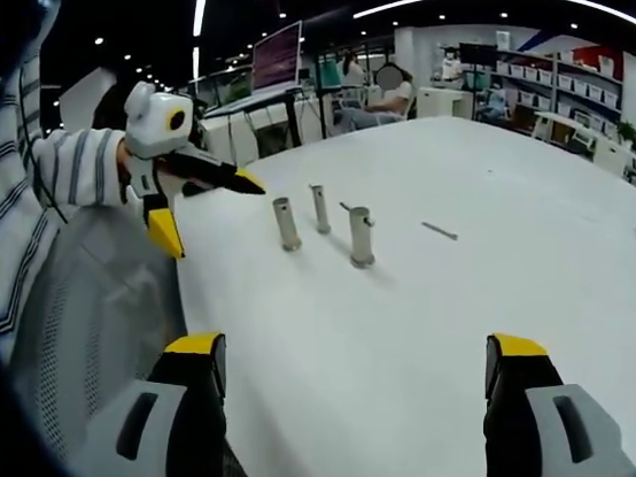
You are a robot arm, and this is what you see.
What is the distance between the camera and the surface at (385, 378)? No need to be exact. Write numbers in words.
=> Sixteen centimetres.
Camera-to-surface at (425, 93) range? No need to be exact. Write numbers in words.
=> Two hundred sixty-five centimetres.
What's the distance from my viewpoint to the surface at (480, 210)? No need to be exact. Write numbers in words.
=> Thirty centimetres.
